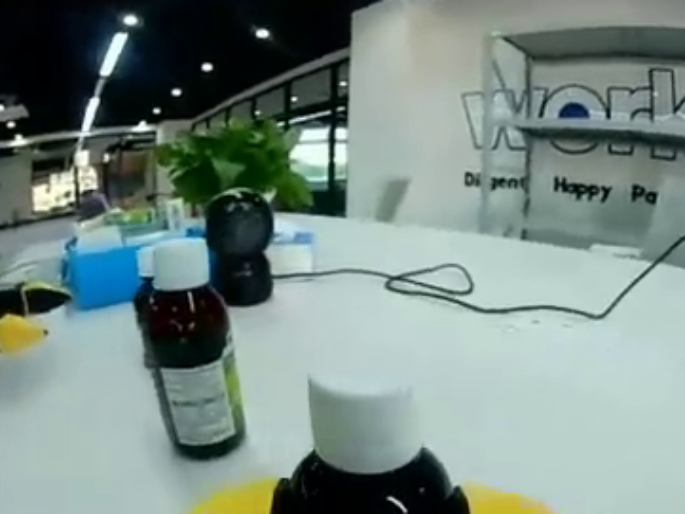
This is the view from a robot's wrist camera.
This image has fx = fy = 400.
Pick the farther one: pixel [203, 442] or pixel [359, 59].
pixel [359, 59]

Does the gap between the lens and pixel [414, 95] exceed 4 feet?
Yes.

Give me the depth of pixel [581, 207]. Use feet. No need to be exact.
7

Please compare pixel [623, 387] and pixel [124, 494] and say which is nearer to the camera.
pixel [124, 494]

